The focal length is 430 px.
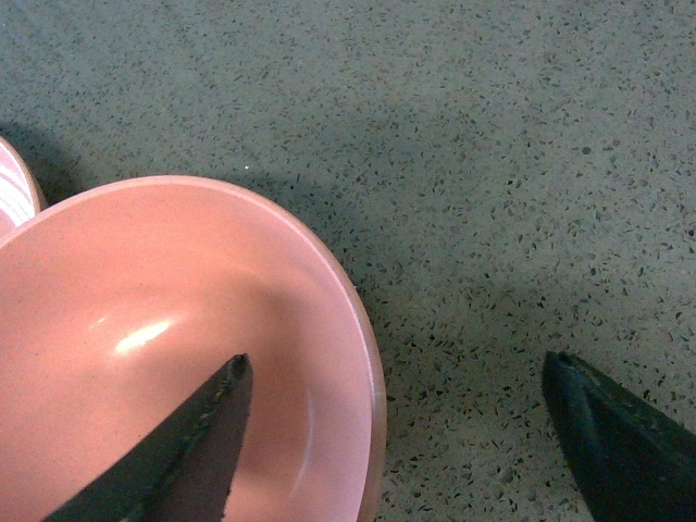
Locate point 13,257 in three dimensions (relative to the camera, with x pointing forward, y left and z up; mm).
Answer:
(129, 101, 3)

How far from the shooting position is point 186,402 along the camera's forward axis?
81 millimetres

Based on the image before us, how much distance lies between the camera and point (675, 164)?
15.5 centimetres

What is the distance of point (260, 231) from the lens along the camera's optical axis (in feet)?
0.385

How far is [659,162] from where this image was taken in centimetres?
15.6

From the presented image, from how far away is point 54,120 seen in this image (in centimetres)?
22.2

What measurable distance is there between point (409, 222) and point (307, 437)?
3.35 inches

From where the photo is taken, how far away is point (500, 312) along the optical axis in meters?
0.149

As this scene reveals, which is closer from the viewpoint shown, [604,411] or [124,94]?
[604,411]

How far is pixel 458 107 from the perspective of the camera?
18.0 centimetres

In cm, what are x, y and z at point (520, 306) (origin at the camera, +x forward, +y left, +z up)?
(14.8, -5.9, -1.4)

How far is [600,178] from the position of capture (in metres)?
0.158

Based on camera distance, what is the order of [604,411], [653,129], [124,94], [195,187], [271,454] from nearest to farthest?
[604,411]
[195,187]
[271,454]
[653,129]
[124,94]

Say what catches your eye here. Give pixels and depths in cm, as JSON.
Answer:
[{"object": "plate", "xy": [12, 185], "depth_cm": 18.8}, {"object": "deep pink bowl", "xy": [132, 315], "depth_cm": 15.6}]

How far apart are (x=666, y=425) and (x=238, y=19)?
0.243 meters

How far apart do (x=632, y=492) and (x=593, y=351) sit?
7.3 cm

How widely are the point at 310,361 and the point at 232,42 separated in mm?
172

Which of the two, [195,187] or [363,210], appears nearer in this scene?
[195,187]
